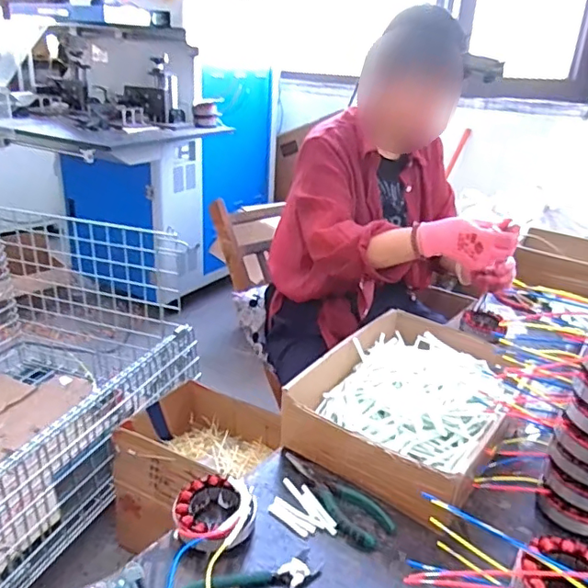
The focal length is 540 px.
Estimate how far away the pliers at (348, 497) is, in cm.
64.9
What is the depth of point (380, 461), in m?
0.727
